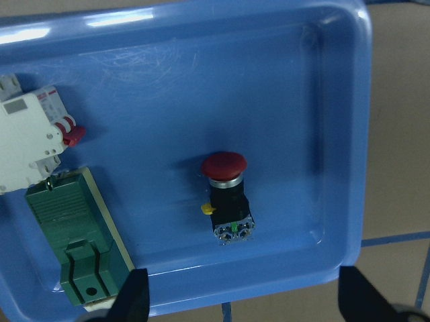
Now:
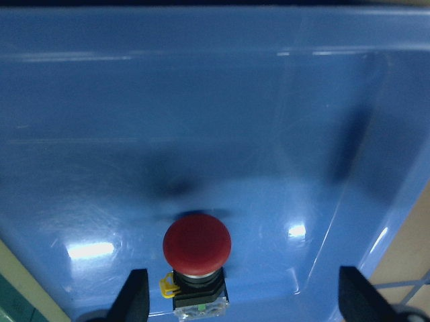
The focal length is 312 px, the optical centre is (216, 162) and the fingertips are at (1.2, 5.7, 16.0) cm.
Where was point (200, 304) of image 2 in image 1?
[232, 222]
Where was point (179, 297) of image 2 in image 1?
[216, 215]
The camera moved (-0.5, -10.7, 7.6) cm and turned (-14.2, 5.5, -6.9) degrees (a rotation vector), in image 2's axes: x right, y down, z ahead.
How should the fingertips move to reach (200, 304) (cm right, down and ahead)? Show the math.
Match in image 1: (232, 222)
Lens distortion: small
Without the rotation = (232, 222) rotated by (14.2, -5.5, 6.9) degrees = (199, 144)
Disparity in y = 144 − 304 = -160 px
Pixels from centre = 144 − 162 = -18 px
Depth = (focal length × move down − pixels from centre × move ahead) ÷ disparity = (312 × (-10.7) − (-18) × 7.6) ÷ (-160) = (-3338.4 − (-136.8)) ÷ (-160) = -3201.6 ÷ (-160) = 20.0 cm
Right of the camera = (x − centre x) × depth ÷ focal length = (200 − 216) × 20.0 ÷ 312 = -1.0 cm
Down from the camera = (y − centre y) × depth ÷ focal length = (304 − 162) × 20.0 ÷ 312 = 9.1 cm
From the fingertips = (right, down, depth) − fingertips = (-1.0, 9.1, 20.0) − (1.2, 5.7, 16.0) = (-2.2, 3.4, 4.0) cm
If I closed now, would that point be between the fingertips? no
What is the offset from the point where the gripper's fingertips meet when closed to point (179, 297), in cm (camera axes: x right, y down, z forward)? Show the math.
Match in image 1: (216, 215)
Lens distortion: small
Without the rotation = (216, 215) rotated by (14.2, -5.5, 6.9) degrees = (184, 135)
Disparity in y = 135 − 297 = -162 px
Pixels from centre = 135 − 162 = -27 px
Depth = (focal length × move down − pixels from centre × move ahead) ÷ disparity = (312 × (-10.7) − (-27) × 7.6) ÷ (-162) = (-3338.4 − (-205.2)) ÷ (-162) = -3133.2 ÷ (-162) = 19.3 cm
Right of the camera = (x − centre x) × depth ÷ focal length = (179 − 216) × 19.3 ÷ 312 = -2.3 cm
Down from the camera = (y − centre y) × depth ÷ focal length = (297 − 162) × 19.3 ÷ 312 = 8.4 cm
From the fingertips = (right, down, depth) − fingertips = (-2.3, 8.4, 19.3) − (1.2, 5.7, 16.0) = (-3.5, 2.7, 3.3) cm
If I closed now, would that point be between the fingertips? no
